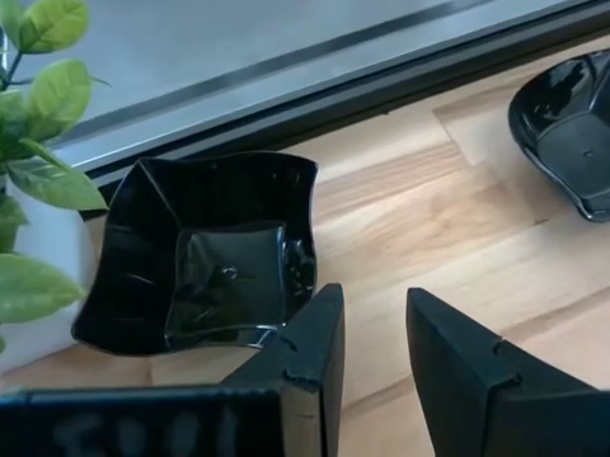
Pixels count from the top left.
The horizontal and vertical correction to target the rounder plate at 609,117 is 4.6 inches right and 1.6 inches up.
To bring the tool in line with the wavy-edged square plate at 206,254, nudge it left.
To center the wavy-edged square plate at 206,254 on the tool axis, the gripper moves 3.0 inches left and 0.9 inches down.
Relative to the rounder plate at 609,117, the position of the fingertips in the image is lower.
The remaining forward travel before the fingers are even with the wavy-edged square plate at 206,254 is 3.4 inches.
